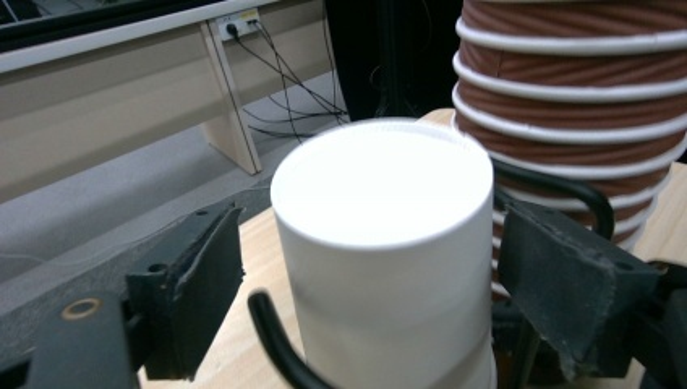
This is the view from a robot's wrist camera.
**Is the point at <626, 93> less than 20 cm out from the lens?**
Yes

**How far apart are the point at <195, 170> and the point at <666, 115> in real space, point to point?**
About 191.4 cm

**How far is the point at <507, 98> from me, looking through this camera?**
About 12.2 cm

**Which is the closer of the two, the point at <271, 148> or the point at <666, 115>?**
The point at <666, 115>

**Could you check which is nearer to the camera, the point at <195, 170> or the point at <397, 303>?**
The point at <397, 303>

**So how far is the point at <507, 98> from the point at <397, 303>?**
About 8.3 cm

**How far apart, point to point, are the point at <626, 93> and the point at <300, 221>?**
About 10.3 cm

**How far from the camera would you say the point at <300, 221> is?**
About 9.1 cm

